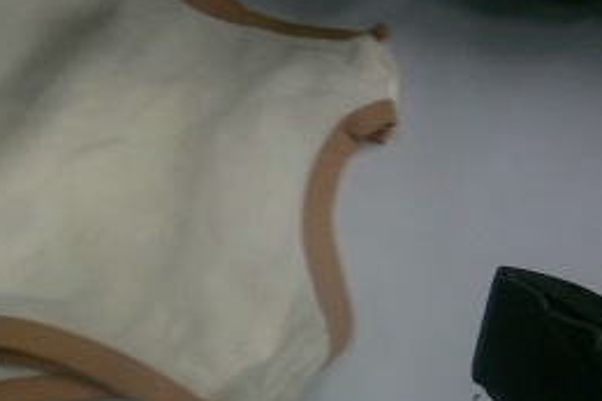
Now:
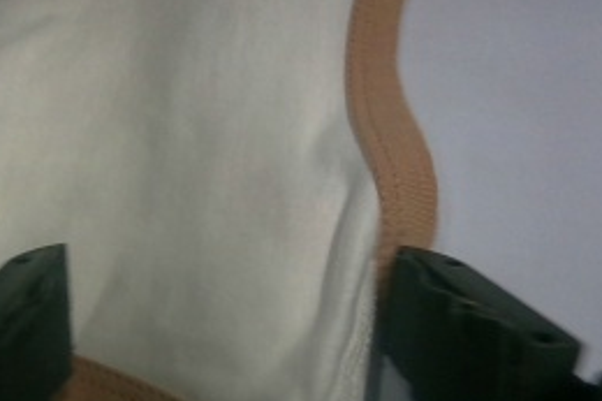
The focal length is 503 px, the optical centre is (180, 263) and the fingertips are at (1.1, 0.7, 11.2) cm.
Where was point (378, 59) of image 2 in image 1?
[321, 206]
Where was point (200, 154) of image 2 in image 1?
[211, 242]
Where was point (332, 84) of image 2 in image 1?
[292, 214]
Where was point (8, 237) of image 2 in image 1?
[77, 272]
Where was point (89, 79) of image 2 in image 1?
[136, 183]
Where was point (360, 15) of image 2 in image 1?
[315, 177]
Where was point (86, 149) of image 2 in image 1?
[135, 226]
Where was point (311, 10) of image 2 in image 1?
[286, 170]
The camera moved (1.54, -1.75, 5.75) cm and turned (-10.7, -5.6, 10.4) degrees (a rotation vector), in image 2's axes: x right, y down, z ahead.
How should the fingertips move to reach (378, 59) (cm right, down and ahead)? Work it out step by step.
Match in image 1: (321, 206)
Lens distortion: small, but the point shifts too little to triangulate reliably
Depth ≈ 12.3 cm
Right of the camera = (x − centre x) × depth / focal length = (378 − 180) × 12.3 / 503 = 4.8 cm
Down from the camera = (y − centre y) × depth / focal length = (59 − 263) × 12.3 / 503 = -5.0 cm
Offset = (right, down, depth) − fingertips = (4.8, -5.0, 12.3) − (1.1, 0.7, 11.2) = (3.7, -5.7, 1.1) cm
Between the fingers? no
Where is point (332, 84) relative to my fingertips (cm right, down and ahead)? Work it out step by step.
Match in image 1: (292, 214)
Lens distortion: small
Without the rotation = (292, 214) rotated by (10.7, 5.6, -10.4) degrees = (330, 88)
Disparity in y = 88 − 84 = 4 px, too small to triangulate
Depth ≈ 10.7 cm
Right of the camera = (x − centre x) × depth / focal length = (332 − 180) × 10.7 / 503 = 3.2 cm
Down from the camera = (y − centre y) × depth / focal length = (84 − 263) × 10.7 / 503 = -3.8 cm
Offset = (right, down, depth) − fingertips = (3.2, -3.8, 10.7) − (1.1, 0.7, 11.2) = (2.1, -4.5, -0.5) cm
Between the fingers? no
